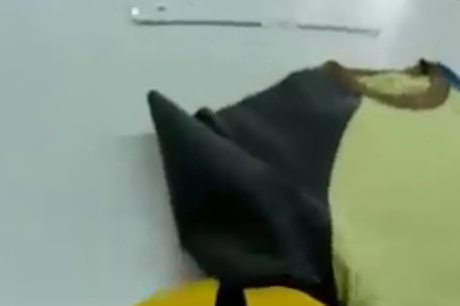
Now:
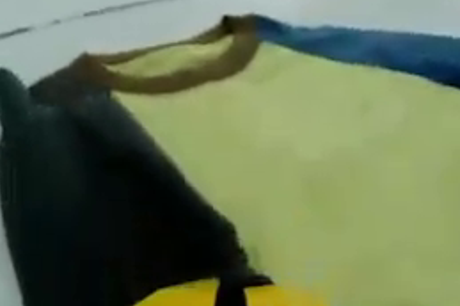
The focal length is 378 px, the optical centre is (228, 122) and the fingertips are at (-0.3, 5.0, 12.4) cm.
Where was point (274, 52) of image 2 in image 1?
[459, 97]
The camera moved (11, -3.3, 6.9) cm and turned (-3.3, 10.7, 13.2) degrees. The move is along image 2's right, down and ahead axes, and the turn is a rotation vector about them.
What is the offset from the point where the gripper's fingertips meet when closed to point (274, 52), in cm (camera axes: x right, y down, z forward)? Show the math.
In image 1: (459, 97)
Lens distortion: too large to triangulate
Depth ≈ 26.6 cm
Right of the camera = (x - centre x) × depth / focal length = (274 - 228) × 26.6 / 378 = 3.2 cm
Down from the camera = (y - centre y) × depth / focal length = (52 - 122) × 26.6 / 378 = -4.9 cm
Offset = (right, down, depth) - fingertips = (3.2, -4.9, 26.6) - (-0.3, 5.0, 12.4) = (3.5, -9.9, 14.2) cm
If I closed now, would that point be between the fingertips? no
